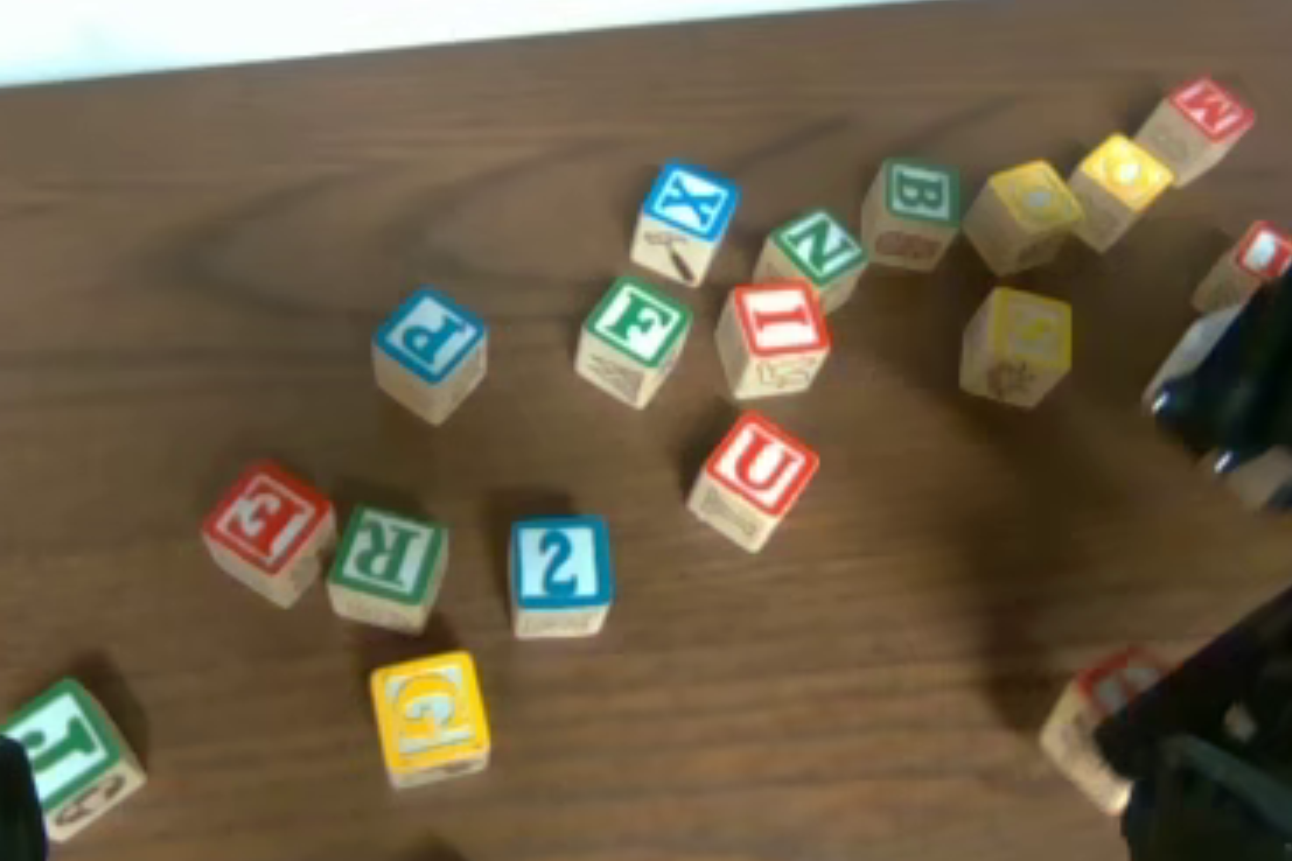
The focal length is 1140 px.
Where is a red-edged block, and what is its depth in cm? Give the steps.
Position in the image: (267, 530)
Edges: (221, 498), (320, 564)
Apparent size = sqrt((320 - 221)^2 + (564 - 498)^2) = 119 px
True size: about 3.7 cm
Distance from the camera = focal length * true size / apparent size = 1140 * 3.7 / 119 = 35.4 cm
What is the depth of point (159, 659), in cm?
35.9
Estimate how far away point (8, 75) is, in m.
0.461
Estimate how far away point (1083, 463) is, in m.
0.427
